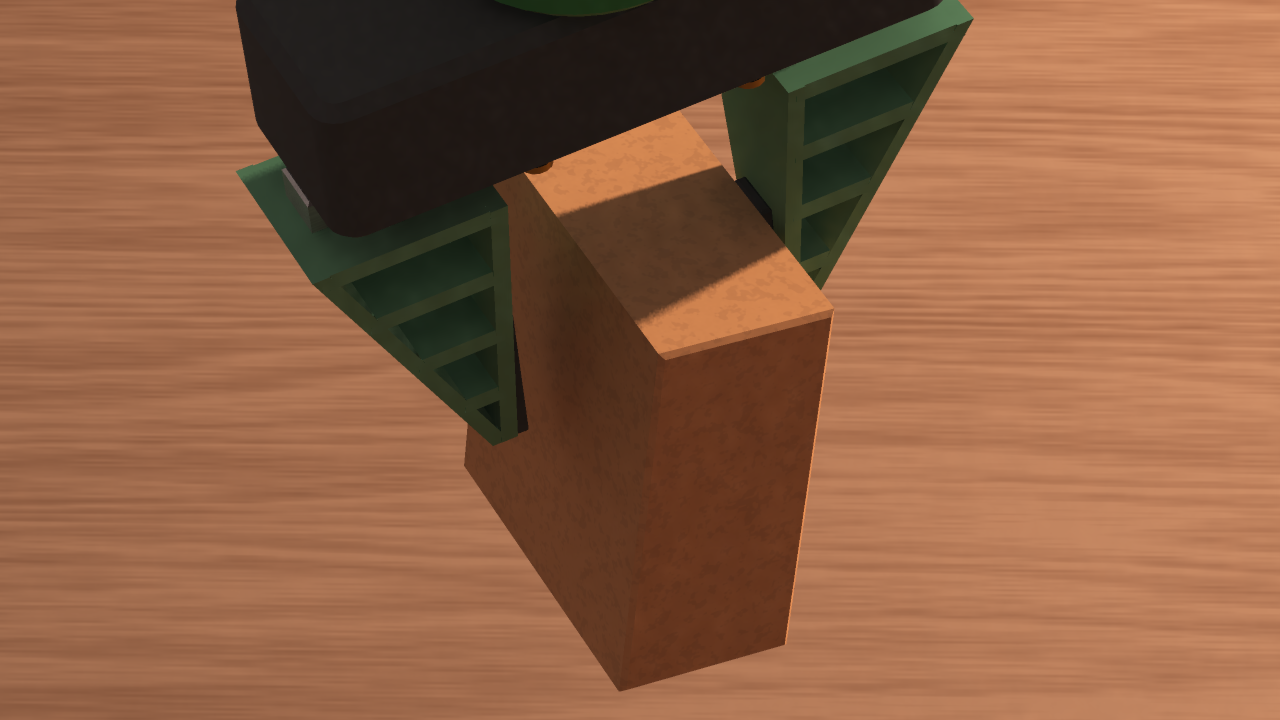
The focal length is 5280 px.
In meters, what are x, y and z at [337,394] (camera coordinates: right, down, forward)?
(-0.058, 0.007, 1.011)

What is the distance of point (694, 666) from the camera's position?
809 mm

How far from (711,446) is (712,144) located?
0.278 metres

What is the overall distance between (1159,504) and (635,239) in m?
0.240

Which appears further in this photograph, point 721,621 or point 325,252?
point 721,621

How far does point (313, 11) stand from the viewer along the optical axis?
2.412ft

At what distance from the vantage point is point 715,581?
2.620 ft

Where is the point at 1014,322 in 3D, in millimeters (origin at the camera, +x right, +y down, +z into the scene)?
(73, -7, 1023)

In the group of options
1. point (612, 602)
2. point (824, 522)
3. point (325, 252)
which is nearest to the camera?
point (325, 252)

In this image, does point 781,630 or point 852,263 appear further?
point 852,263

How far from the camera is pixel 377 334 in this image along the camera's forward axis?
2.488 ft

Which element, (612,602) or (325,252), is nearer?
(325,252)

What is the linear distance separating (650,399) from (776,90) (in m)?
0.048

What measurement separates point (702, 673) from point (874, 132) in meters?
0.206

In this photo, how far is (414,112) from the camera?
0.726 m

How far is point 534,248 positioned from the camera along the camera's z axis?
795 mm

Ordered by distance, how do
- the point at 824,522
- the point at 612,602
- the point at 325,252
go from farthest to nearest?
the point at 824,522, the point at 612,602, the point at 325,252

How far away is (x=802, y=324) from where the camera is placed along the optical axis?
77.1cm

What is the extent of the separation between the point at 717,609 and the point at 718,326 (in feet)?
0.181

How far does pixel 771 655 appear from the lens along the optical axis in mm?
973

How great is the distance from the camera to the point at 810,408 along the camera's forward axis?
784 mm

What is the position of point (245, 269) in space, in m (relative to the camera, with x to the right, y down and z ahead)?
(-0.077, -0.018, 1.030)

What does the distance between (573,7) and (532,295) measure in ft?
0.279
